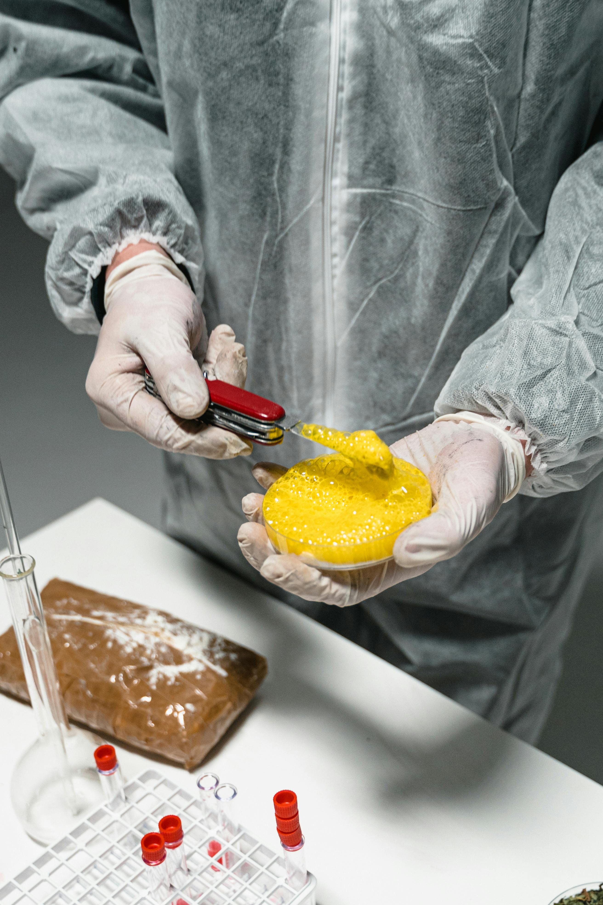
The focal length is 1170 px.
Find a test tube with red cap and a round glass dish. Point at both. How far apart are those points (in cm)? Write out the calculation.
Test tube with red cap: pixel (290, 837), depth ≈ 62.2 cm
Round glass dish: pixel (336, 551), depth ≈ 63.3 cm
Offset across the image ≈ 15.3 cm
Depth offset = 63.3 - 62.2 = 1.1 cm
Straight-line distance = √(offset across the image² + depth offset²) = √(15.3² + 1.1²) = 15.3 cm
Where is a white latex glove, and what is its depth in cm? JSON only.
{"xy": [425, 543], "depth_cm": 61.1}
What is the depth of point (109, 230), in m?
0.808
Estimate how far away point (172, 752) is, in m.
0.745
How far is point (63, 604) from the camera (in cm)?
83.7
